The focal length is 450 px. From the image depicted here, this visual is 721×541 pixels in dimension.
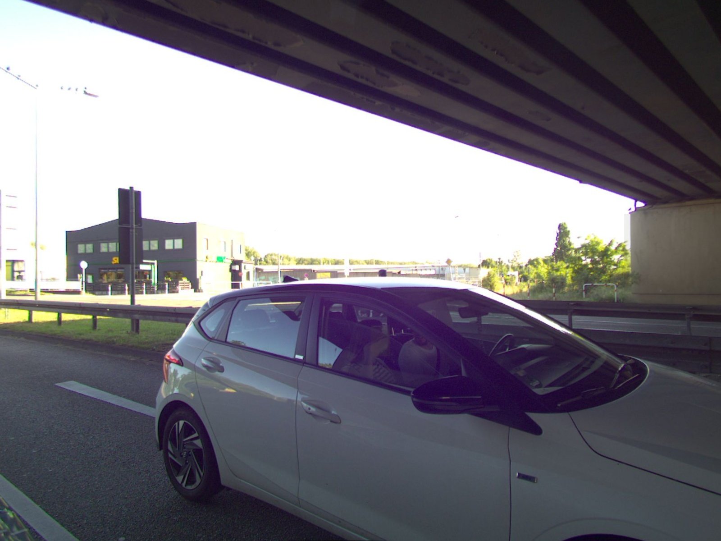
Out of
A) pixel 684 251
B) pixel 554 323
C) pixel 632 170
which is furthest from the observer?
pixel 684 251

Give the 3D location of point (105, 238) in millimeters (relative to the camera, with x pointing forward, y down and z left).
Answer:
(49821, -3585, 29074)

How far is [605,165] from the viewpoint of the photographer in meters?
15.2

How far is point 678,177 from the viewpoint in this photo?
17.2m

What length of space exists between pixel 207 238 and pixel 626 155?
141 feet

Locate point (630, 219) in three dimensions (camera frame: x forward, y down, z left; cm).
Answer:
(2257, -243, -1310)

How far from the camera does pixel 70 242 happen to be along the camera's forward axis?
51203 millimetres

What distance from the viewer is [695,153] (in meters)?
16.1

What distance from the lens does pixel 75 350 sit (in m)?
9.26

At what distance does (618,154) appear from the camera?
14.0 m

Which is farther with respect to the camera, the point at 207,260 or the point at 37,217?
the point at 207,260

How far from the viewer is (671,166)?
58.7ft

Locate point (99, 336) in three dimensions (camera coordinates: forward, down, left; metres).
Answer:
(9.92, 1.46, 5.93)

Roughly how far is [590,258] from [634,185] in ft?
118

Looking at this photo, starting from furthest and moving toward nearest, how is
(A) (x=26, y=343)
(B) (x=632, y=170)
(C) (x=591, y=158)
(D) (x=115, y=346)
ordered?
(B) (x=632, y=170) → (C) (x=591, y=158) → (A) (x=26, y=343) → (D) (x=115, y=346)

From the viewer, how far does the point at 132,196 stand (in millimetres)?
10818

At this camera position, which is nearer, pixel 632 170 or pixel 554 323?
pixel 554 323

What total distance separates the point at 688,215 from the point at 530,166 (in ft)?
35.9

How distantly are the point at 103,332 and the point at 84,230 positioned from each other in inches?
1888

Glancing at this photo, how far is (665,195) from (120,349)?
22.7m

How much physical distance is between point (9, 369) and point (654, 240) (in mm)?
24403

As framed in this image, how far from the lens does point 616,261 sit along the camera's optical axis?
49.0 m

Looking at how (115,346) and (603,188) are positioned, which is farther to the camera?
(603,188)
